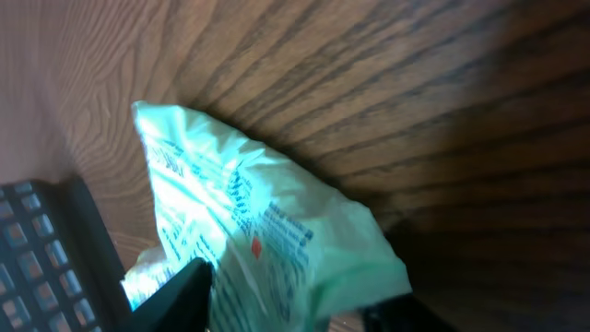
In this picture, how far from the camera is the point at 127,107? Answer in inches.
7.5 inches
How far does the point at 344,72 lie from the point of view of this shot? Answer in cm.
8.2 centimetres
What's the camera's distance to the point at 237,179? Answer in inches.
3.6 inches
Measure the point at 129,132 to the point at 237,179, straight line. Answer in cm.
14.8 centimetres
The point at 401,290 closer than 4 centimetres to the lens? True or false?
false
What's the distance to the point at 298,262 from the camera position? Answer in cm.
7.1 centimetres
